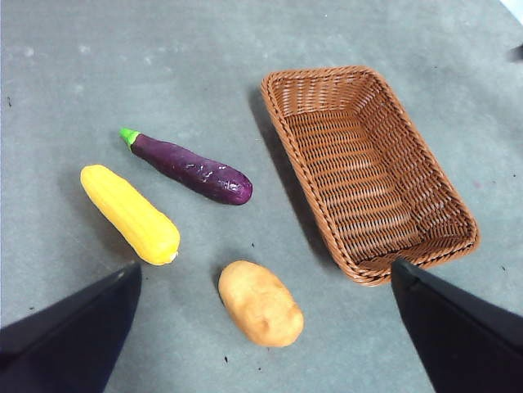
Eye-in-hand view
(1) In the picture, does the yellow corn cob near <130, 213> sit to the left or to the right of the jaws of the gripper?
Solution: left
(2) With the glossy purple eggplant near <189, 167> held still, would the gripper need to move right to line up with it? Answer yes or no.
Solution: no
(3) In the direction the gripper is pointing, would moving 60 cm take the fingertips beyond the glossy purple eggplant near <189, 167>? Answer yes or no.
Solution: yes
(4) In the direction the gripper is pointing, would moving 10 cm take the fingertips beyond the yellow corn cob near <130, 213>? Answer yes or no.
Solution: no
